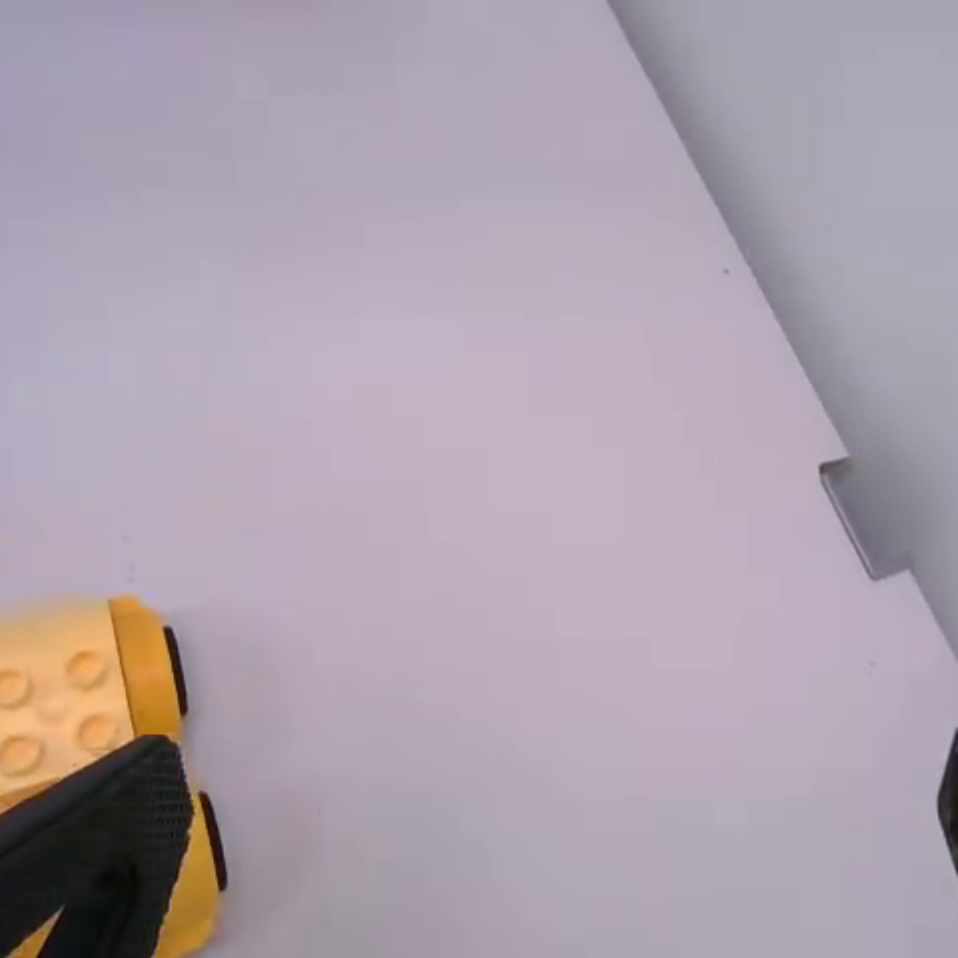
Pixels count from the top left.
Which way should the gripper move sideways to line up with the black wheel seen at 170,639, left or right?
left
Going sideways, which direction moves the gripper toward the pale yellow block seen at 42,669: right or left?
left
